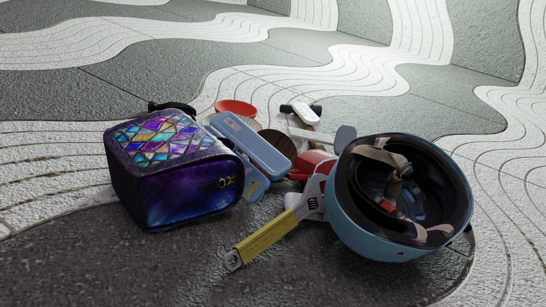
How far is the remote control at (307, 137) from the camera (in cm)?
97.6
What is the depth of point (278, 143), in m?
0.854
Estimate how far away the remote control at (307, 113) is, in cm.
112.4
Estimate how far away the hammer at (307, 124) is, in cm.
108.6
